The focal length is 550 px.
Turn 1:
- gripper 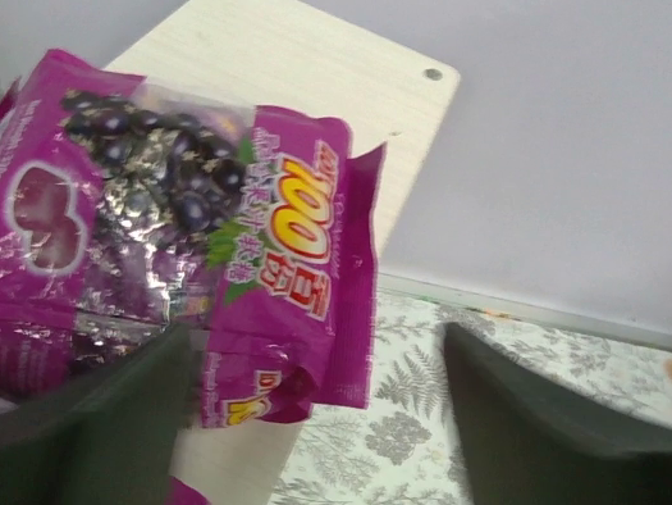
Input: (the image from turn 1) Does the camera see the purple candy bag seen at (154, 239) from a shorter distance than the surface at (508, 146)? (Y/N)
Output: Y.
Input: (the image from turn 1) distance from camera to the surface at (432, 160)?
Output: Its depth is about 57.1 cm.
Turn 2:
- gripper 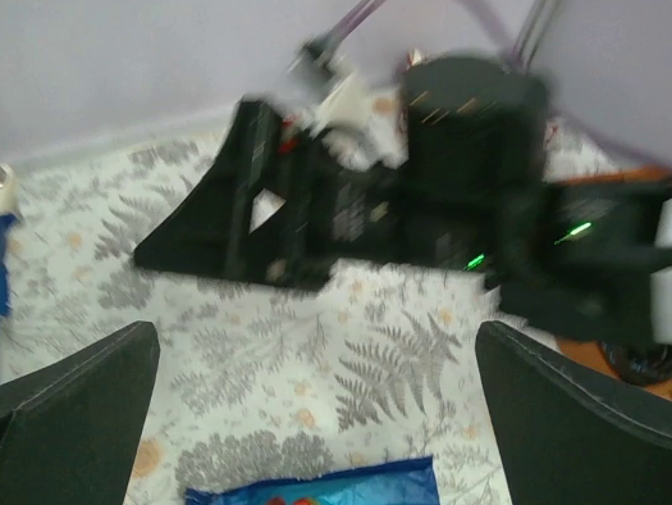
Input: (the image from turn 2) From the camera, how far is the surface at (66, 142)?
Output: That's 64.1 cm.
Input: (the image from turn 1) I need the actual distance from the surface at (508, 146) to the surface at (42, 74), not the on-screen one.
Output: Roughly 44.0 cm in a straight line.
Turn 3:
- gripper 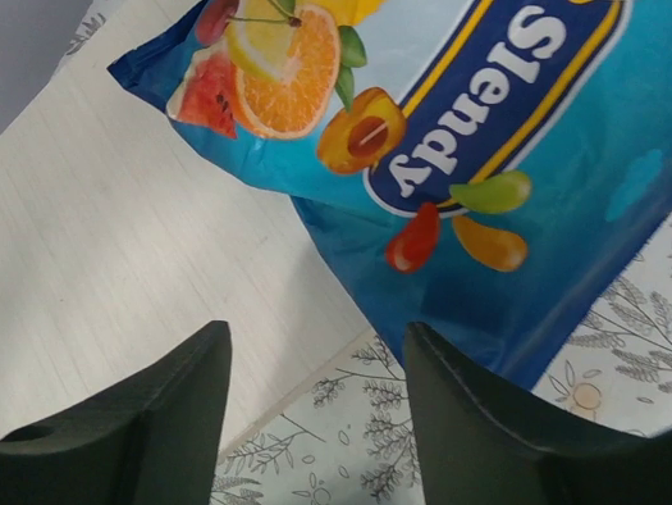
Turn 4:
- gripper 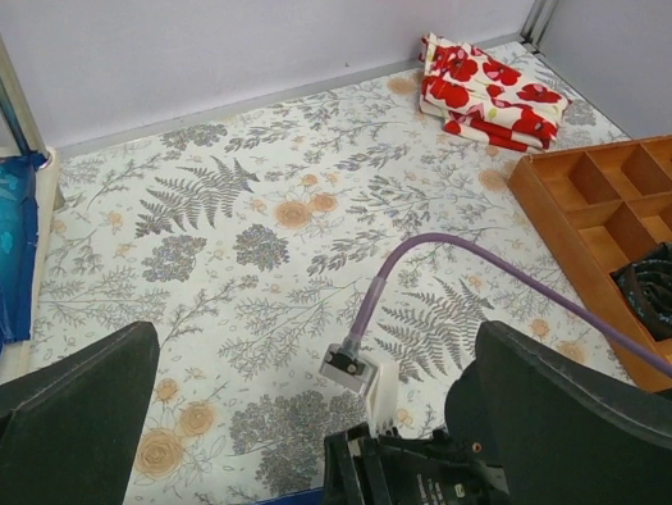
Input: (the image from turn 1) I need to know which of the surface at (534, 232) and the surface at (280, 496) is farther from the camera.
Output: I'd go with the surface at (534, 232).
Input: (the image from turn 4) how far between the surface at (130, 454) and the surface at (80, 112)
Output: About 60.0 cm.
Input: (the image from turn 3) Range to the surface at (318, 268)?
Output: That's 20.4 cm.
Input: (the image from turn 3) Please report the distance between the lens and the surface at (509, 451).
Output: I'd say 6.2 cm.
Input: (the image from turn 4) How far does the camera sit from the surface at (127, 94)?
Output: Close to 64.3 cm.
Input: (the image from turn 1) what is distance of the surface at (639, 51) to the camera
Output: 45.6 cm.
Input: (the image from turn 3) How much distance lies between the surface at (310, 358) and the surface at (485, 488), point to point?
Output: Roughly 13.0 cm.
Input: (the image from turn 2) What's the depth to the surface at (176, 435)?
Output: Somewhere near 46.6 cm.
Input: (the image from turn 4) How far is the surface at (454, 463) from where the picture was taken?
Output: 33.2 cm.
